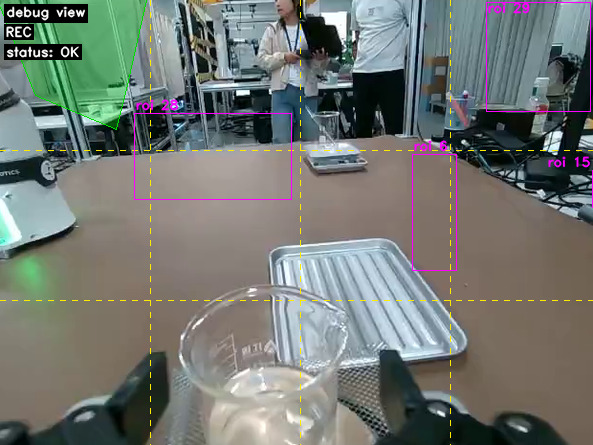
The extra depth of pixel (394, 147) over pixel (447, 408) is 1.108m.
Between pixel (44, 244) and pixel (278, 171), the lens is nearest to pixel (44, 244).
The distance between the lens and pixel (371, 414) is 0.318m.
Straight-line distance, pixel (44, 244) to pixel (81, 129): 0.719m.
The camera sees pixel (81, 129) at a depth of 1.228m.
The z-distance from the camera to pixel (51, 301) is 0.498m.
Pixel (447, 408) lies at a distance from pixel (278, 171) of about 0.939m.
